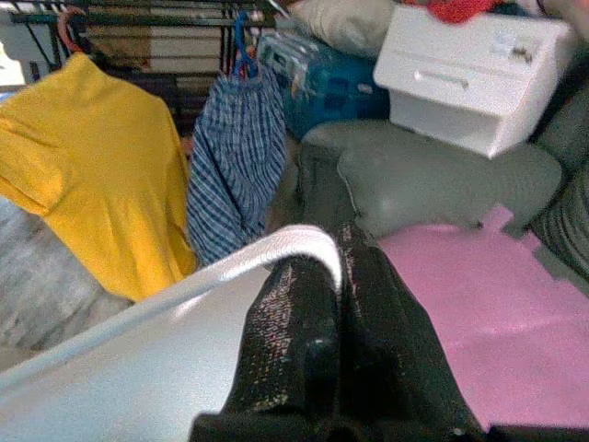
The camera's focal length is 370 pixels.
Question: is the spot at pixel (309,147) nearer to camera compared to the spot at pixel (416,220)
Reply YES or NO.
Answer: NO

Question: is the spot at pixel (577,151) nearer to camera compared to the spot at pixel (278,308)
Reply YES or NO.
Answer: NO

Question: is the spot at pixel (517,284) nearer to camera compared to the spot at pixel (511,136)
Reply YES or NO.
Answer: YES

